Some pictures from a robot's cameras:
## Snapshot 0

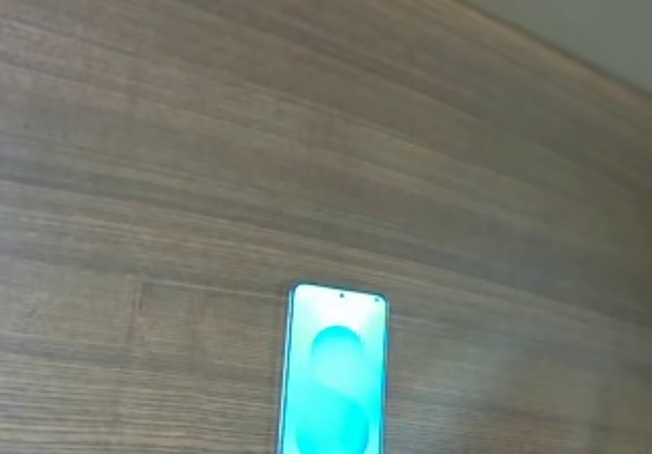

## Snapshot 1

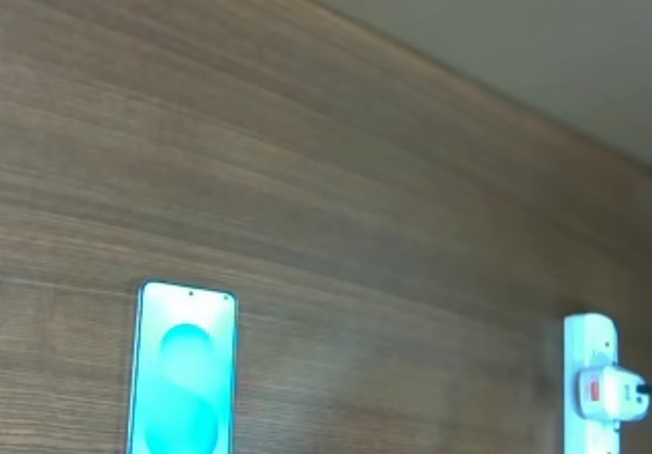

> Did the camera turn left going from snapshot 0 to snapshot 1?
no
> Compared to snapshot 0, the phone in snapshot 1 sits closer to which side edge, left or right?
left
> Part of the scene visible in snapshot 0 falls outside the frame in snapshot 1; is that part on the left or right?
left
